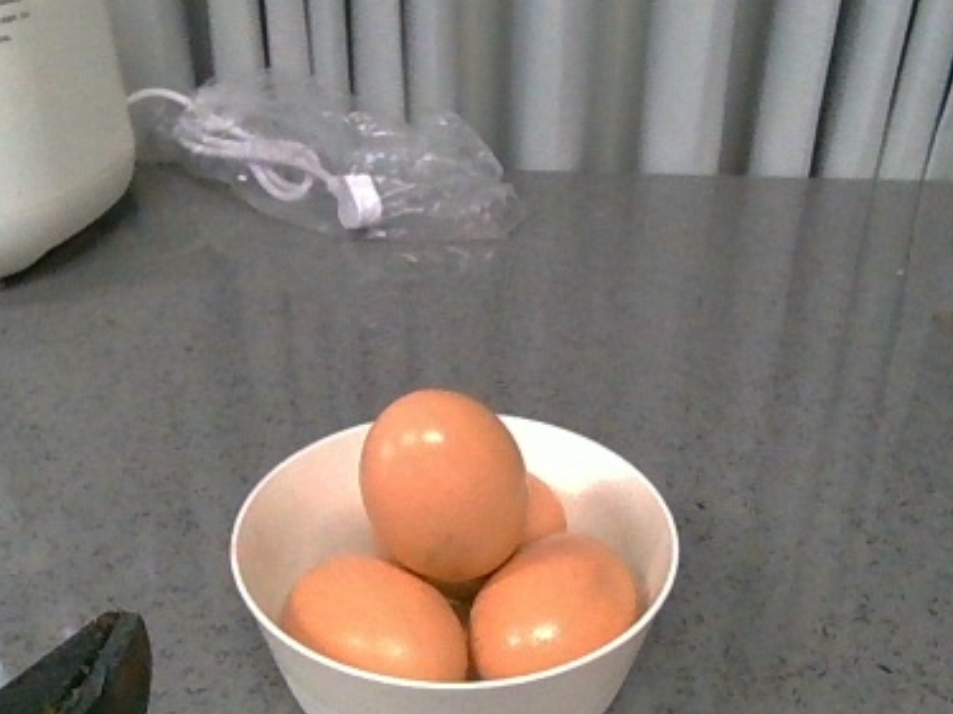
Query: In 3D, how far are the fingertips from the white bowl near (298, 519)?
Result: 20.4 cm
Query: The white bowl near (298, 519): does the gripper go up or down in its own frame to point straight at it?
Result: down
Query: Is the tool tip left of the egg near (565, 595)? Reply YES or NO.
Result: YES
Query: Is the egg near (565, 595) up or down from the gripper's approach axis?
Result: down
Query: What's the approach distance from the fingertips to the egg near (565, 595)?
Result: 12.4 cm
